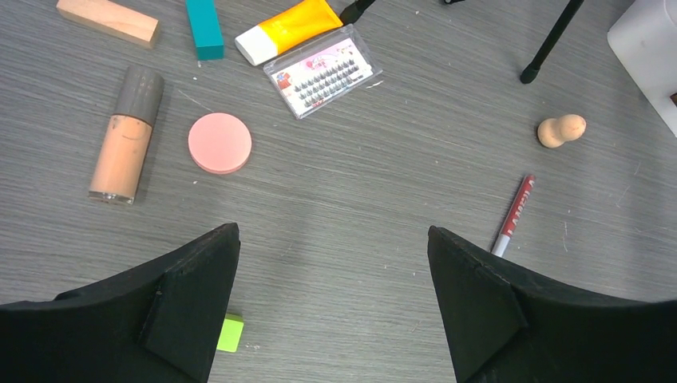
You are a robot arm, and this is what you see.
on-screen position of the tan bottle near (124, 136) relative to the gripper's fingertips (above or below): above
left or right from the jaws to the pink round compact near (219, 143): left
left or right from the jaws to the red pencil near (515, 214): right
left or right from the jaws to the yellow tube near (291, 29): left
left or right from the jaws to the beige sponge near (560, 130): right
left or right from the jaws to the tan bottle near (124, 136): left
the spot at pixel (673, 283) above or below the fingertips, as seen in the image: below
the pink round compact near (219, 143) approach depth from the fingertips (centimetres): 15.1
